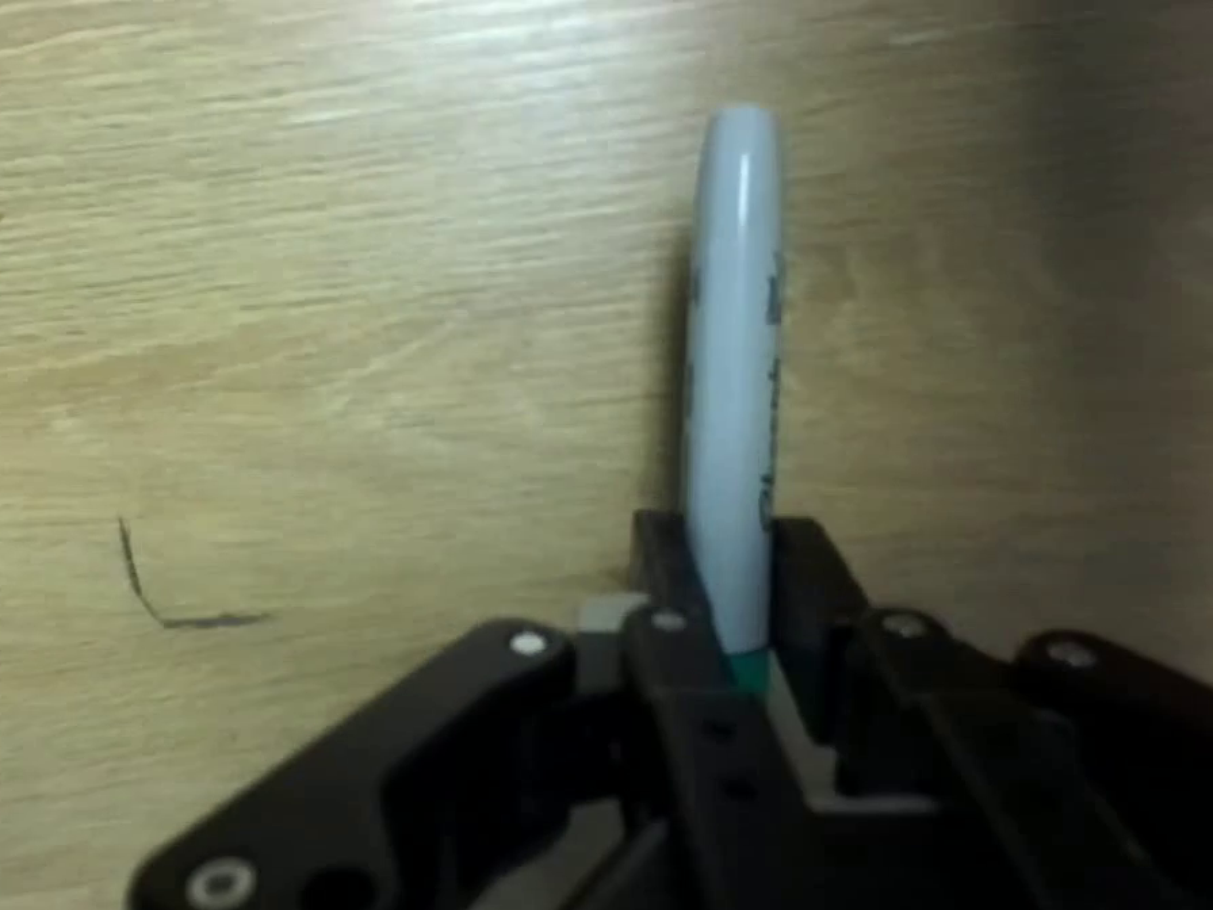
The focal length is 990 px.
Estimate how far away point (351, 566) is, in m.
0.230
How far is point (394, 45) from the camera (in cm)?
20.2
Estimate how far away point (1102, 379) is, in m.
0.216
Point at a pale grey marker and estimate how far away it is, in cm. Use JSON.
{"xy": [738, 325], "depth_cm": 15.8}
